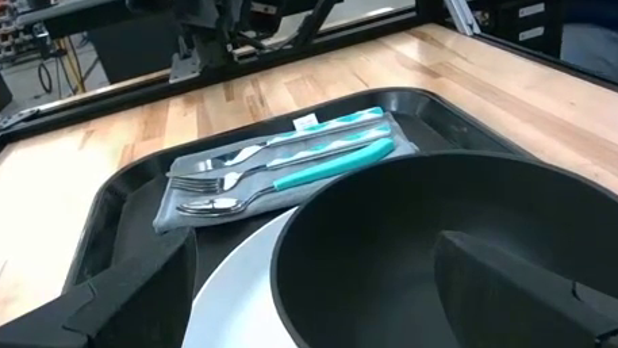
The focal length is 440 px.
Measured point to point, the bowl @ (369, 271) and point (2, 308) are 0.300 m apart.
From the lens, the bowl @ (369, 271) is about 0.248 m away.
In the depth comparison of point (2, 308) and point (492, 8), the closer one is point (2, 308).
